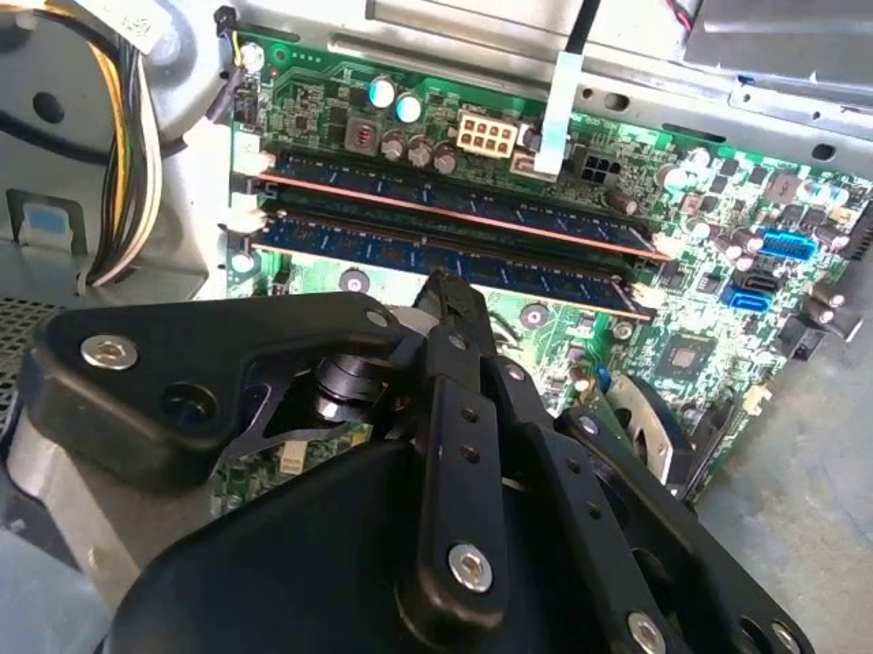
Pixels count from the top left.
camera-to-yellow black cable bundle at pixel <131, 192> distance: 19.0 centimetres
